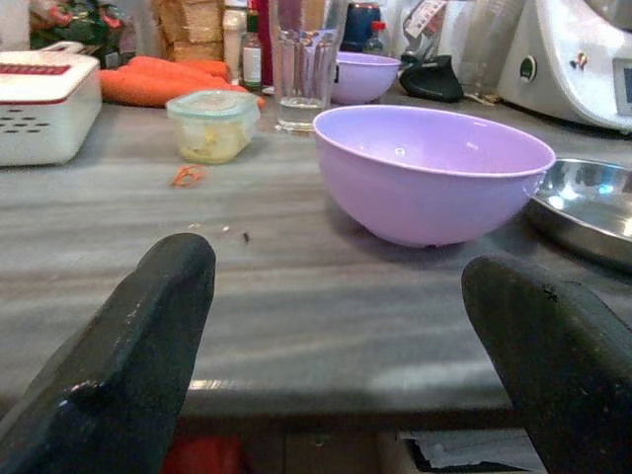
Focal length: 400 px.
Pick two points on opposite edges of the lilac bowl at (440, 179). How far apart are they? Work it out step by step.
True size: about 11.7 cm
Edge pixels: (320, 169), (537, 187)
Apparent size = sqrt((537 - 320)^2 + (187 - 169)^2) = 218 px
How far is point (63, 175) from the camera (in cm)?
29.9
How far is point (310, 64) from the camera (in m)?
0.416
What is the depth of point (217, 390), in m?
0.153
